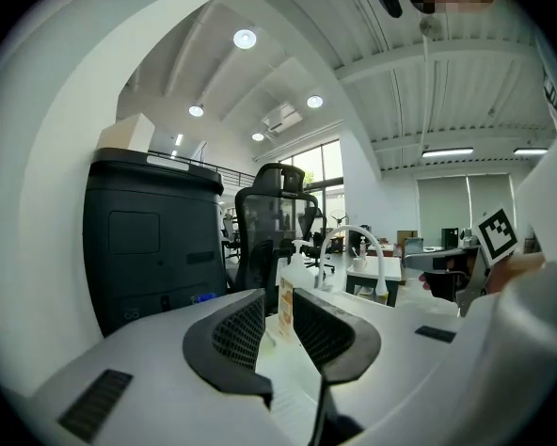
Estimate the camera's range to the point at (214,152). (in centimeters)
548.0 centimeters
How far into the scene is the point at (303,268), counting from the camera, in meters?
0.386 meters
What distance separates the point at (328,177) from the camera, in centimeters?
533.0 centimeters
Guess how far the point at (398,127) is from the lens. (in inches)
73.5 inches
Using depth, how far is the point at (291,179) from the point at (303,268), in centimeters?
51.7 centimeters
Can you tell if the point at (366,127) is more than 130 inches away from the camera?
no
